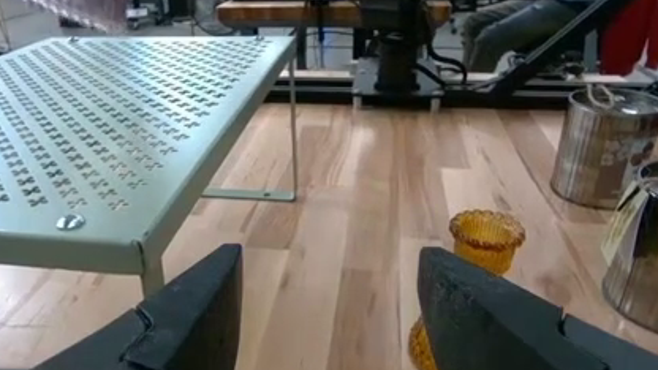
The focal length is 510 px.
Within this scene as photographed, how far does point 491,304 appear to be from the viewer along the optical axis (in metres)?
0.08

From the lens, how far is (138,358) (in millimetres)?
60

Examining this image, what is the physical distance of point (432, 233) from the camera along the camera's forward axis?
444mm

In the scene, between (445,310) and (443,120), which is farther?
(443,120)

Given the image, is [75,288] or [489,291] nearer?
[489,291]

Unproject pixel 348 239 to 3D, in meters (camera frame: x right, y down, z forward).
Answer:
(0.015, 0.046, 0.434)

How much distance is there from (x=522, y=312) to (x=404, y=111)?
67.0 centimetres

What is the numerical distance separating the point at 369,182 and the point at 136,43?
25.8cm

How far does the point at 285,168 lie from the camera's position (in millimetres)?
562

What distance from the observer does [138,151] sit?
0.721 feet

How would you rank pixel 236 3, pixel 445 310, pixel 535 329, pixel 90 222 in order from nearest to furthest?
1. pixel 535 329
2. pixel 445 310
3. pixel 90 222
4. pixel 236 3

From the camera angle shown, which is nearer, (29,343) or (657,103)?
(29,343)

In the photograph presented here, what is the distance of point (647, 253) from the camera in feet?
1.07

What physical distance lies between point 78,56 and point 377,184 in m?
0.30

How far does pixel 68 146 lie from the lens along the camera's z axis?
22.5 cm

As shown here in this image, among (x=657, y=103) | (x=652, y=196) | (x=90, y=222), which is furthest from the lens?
(x=657, y=103)

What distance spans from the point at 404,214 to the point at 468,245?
0.20m

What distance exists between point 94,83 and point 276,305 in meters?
0.19

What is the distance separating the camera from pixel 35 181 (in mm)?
193

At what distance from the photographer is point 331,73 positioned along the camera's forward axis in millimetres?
856

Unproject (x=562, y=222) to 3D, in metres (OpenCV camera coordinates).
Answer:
(0.200, 0.032, 0.460)

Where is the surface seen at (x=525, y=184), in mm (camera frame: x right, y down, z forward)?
(193, -1, 523)

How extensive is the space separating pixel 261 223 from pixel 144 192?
275 millimetres
